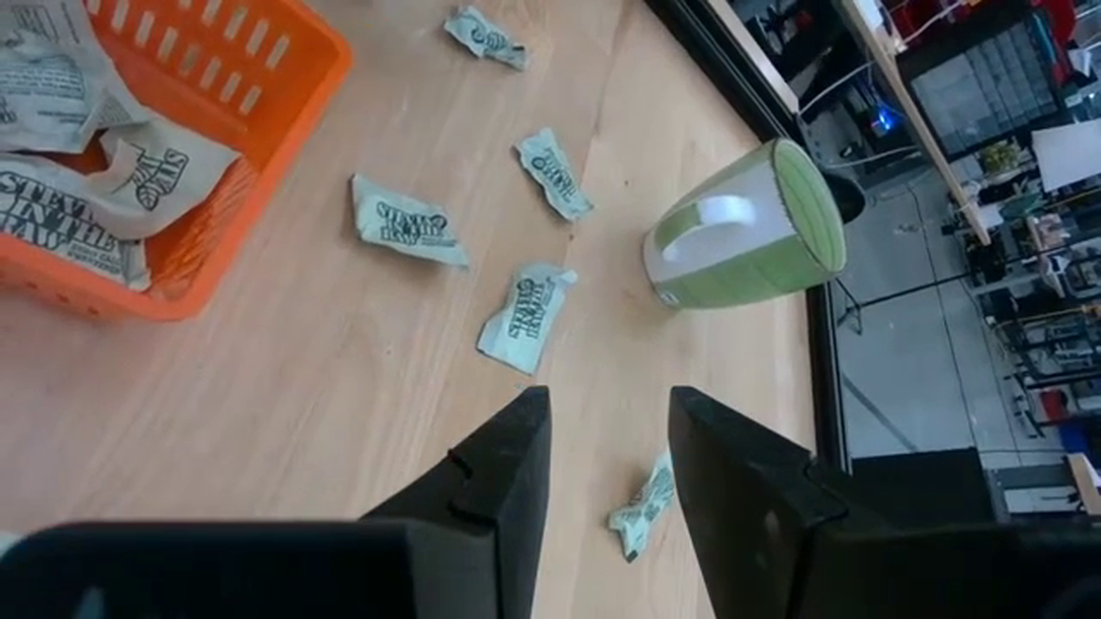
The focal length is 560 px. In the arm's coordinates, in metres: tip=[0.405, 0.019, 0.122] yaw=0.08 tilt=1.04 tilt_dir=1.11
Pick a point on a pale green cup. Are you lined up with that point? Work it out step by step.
Pale green cup: pixel (744, 246)
Spot straight below the gripper: (338, 492)
Offset right in the image ~ 0.170 m
Offset up in the image ~ 0.141 m
Image right, in the arm's axes = (cos(yaw), sin(yaw)) = (cos(0.08), sin(0.08)) = (0.997, 0.080)
Image up, in the arm's axes = (-sin(yaw), cos(yaw)) = (-0.080, 0.997)
Move = offset right * image right + offset up * image up = 0.170 * (0.997, 0.080) + 0.141 * (-0.080, 0.997) = (0.158, 0.154) m
New position = tip + move = (0.405, 0.019) + (0.158, 0.154) = (0.563, 0.173) m
Distance to move = sqrt(0.158**2 + 0.154**2) = 0.221 m
Lined up (within 0.02 m)? 0.221 >= 0.02, so no
